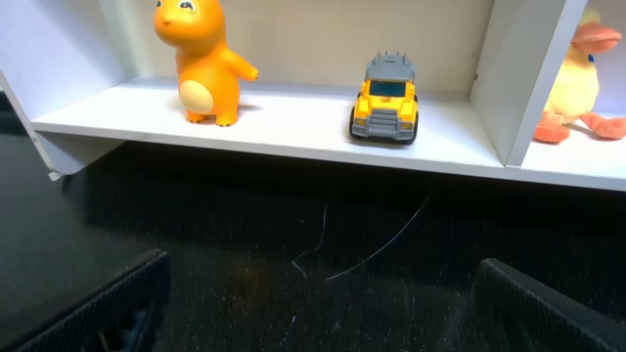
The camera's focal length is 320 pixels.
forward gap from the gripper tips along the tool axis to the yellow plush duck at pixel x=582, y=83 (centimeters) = 25.1
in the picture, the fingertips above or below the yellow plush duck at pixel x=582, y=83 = below
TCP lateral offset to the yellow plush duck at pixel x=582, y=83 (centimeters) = right: 24.5
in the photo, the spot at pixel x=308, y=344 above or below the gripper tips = below
